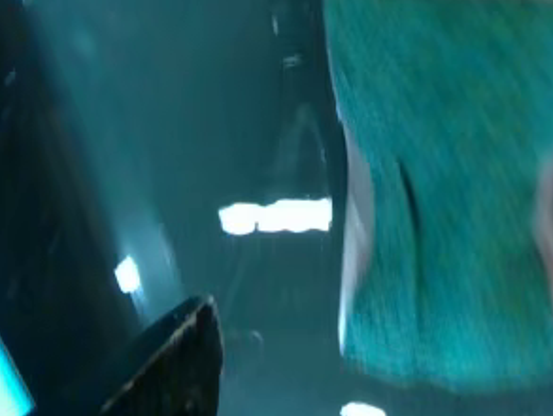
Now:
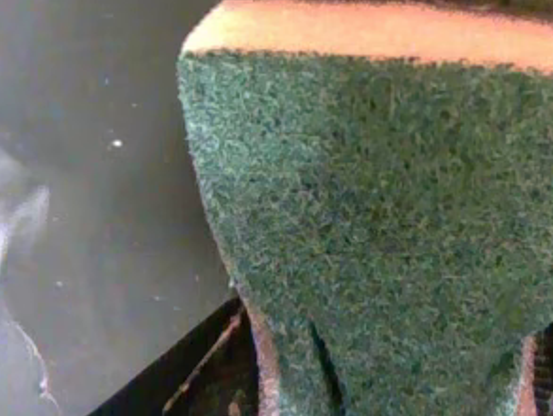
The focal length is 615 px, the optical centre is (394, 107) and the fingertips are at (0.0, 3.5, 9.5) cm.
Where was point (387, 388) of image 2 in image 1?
[447, 196]
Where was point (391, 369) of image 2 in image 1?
[451, 184]
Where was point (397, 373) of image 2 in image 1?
[454, 186]
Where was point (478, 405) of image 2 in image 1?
[509, 206]
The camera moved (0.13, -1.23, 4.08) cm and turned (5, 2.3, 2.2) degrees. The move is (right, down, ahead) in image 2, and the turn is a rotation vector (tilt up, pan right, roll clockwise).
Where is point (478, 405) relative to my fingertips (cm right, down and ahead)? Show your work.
Match in image 1: (509, 206)
Lens distortion: small
Without the rotation = (509, 206) rotated by (-5, -2.3, -2.2) degrees = (490, 257)
Disparity in y = 257 - 405 = -148 px
Pixels from centre = 257 - 107 = 150 px
Depth = (focal length * move down - pixels from centre * move ahead) / disparity = (615 * (-1.23) - 150 * 4.08) / (-148) = (-756.45 - 612) / (-148) = -1368.45 / (-148) = 9.2 cm
Right of the camera = (x - centre x) * depth / focal length = (478 - 394) * 9.2 / 615 = 1.3 cm
Down from the camera = (y - centre y) * depth / focal length = (405 - 107) * 9.2 / 615 = 4.5 cm
Offset = (right, down, depth) - fingertips = (1.3, 4.5, 9.2) - (0.0, 3.5, 9.5) = (1.3, 1.0, -0.3) cm
Between the fingers? yes
